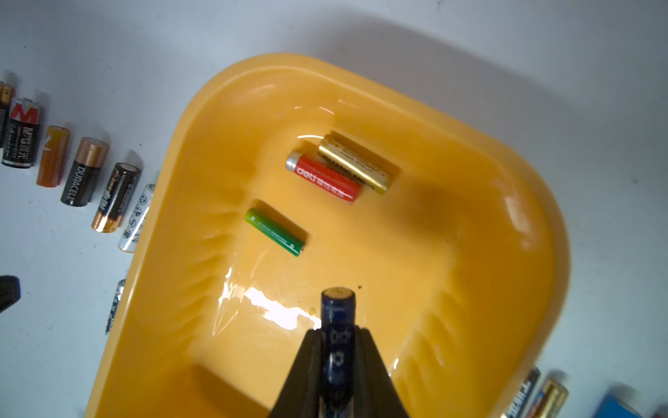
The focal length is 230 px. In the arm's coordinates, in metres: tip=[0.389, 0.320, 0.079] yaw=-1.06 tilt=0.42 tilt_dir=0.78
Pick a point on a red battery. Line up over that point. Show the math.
Red battery: at (300, 164)
Where the gripper would land: (334, 341)
Gap right in the picture: about -0.027 m
Gap up in the picture: about 0.072 m
Picture right, in the arm's axes = (cos(yaw), sin(yaw)) = (cos(-1.06), sin(-1.06)) = (0.489, -0.872)
Picture up, in the arm's axes = (-sin(yaw), cos(yaw)) = (0.872, 0.489)
Move = gap right * picture right + gap up * picture up = -0.027 * (0.489, -0.872) + 0.072 * (0.872, 0.489) = (0.050, 0.059) m
New position = tip + move = (0.389, 0.320) + (0.050, 0.059) = (0.439, 0.379) m
Distance to move = sqrt(0.050^2 + 0.059^2) = 0.077 m
Lined up already (within 0.02 m)? 0.077 >= 0.02, so no
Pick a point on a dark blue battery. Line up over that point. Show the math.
Dark blue battery: at (337, 314)
Where the gripper would land: (334, 341)
Gap right in the picture: about 0.002 m
Gap up in the picture: about 0.018 m
Picture right, in the arm's axes = (cos(yaw), sin(yaw)) = (cos(-1.06), sin(-1.06)) = (0.489, -0.872)
Picture up, in the arm's axes = (-sin(yaw), cos(yaw)) = (0.872, 0.489)
Move = gap right * picture right + gap up * picture up = 0.002 * (0.489, -0.872) + 0.018 * (0.872, 0.489) = (0.017, 0.007) m
New position = tip + move = (0.389, 0.320) + (0.017, 0.007) = (0.406, 0.327) m
Distance to move = sqrt(0.017^2 + 0.007^2) = 0.018 m
Lined up already (within 0.02 m)? 0.018 < 0.02, so yes
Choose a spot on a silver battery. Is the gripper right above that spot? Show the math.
Silver battery: at (130, 235)
Where the gripper would land: (334, 341)
Gap right in the picture: about -0.158 m
Gap up in the picture: about 0.027 m
Picture right, in the arm's axes = (cos(yaw), sin(yaw)) = (cos(-1.06), sin(-1.06)) = (0.489, -0.872)
Picture up, in the arm's axes = (-sin(yaw), cos(yaw)) = (0.872, 0.489)
Move = gap right * picture right + gap up * picture up = -0.158 * (0.489, -0.872) + 0.027 * (0.872, 0.489) = (-0.054, 0.151) m
New position = tip + move = (0.389, 0.320) + (-0.054, 0.151) = (0.335, 0.471) m
Distance to move = sqrt((-0.054)^2 + 0.151^2) = 0.160 m
Lined up (within 0.02 m)? 0.160 >= 0.02, so no
